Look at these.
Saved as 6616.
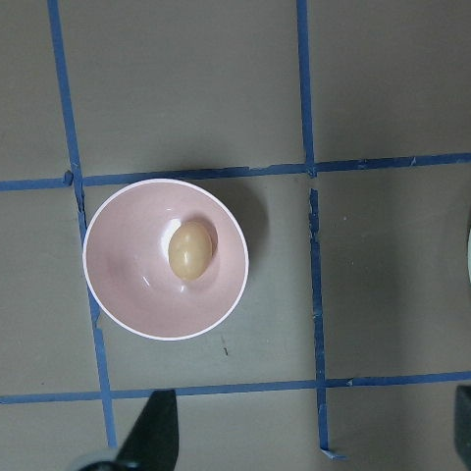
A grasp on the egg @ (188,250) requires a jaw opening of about 4 cm.
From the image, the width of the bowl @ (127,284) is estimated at 15 cm.
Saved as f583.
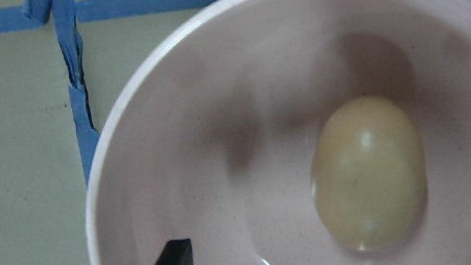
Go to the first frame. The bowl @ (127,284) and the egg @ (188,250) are 7 cm apart.
